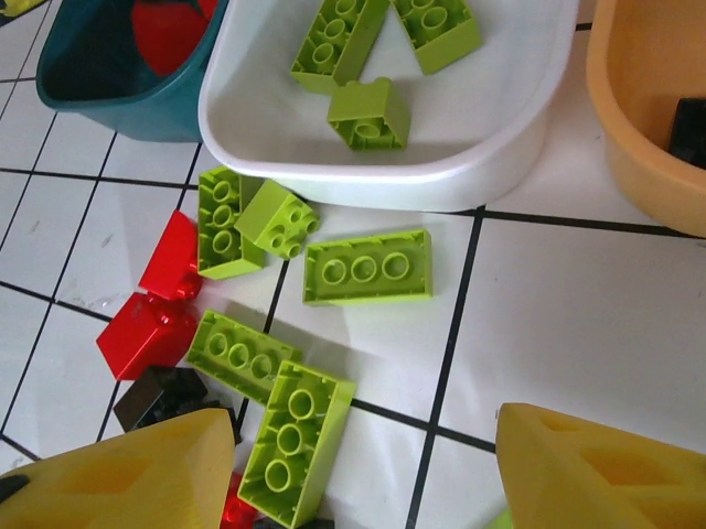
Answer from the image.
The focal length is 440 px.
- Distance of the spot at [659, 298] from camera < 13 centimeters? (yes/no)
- No
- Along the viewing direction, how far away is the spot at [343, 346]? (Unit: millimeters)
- Roughly 216 millimeters from the viewpoint.
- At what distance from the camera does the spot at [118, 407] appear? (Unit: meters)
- About 0.226 meters from the camera.
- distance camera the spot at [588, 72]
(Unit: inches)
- Roughly 5.3 inches from the viewpoint.
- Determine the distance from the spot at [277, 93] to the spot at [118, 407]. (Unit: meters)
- The distance is about 0.192 meters.
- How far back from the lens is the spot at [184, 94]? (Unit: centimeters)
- 23.4 centimeters from the camera.
